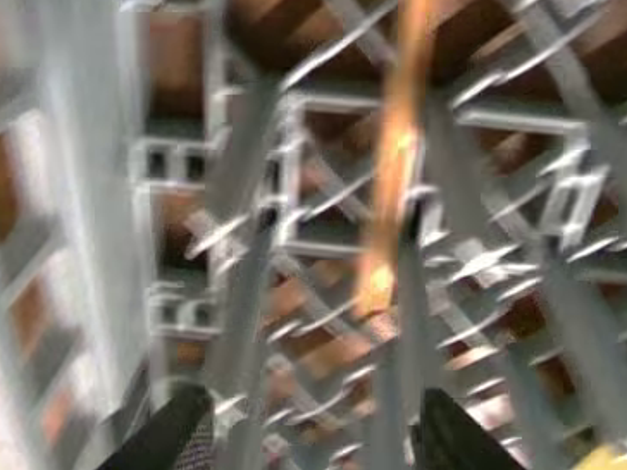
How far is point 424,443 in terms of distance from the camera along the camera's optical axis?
90 mm

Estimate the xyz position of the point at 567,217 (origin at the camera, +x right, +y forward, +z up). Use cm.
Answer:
(8.7, 19.1, 0.6)

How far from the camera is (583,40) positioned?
0.531 ft

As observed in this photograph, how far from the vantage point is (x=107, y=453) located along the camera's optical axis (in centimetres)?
20.5

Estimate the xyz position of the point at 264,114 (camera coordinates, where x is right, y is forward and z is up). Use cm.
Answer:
(-1.4, 15.4, 3.4)

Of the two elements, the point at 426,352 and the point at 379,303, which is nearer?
the point at 426,352

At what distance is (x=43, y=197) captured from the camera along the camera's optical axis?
141mm

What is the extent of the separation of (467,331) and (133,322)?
12.4cm

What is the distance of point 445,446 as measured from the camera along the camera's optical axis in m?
0.075

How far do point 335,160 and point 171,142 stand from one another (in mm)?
55

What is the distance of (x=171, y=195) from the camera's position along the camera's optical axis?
204mm

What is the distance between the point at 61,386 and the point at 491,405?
0.578 feet

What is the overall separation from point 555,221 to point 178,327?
0.496ft

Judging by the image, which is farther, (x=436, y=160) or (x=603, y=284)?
(x=603, y=284)

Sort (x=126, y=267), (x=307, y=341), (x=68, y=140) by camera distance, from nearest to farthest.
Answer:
(x=68, y=140) < (x=126, y=267) < (x=307, y=341)

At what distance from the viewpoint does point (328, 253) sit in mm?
206

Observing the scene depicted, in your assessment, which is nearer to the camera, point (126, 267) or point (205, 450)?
point (205, 450)

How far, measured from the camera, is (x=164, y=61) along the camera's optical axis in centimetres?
17.9

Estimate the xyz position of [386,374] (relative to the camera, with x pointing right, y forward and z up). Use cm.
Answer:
(2.9, 22.2, -5.5)

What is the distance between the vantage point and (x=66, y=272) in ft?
0.510

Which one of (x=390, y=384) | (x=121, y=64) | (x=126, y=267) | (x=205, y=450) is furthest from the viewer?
(x=390, y=384)

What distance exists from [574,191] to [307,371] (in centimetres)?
13.0

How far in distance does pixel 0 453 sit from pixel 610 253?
0.202 meters
